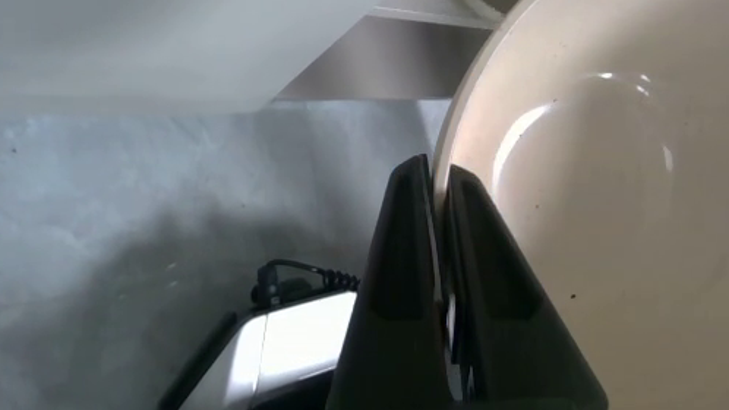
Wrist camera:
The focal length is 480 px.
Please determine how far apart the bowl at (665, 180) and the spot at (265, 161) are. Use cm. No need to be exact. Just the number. 69
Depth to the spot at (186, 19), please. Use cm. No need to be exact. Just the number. 35
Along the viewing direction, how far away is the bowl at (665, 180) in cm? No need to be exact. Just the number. 16
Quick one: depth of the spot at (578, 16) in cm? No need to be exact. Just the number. 13
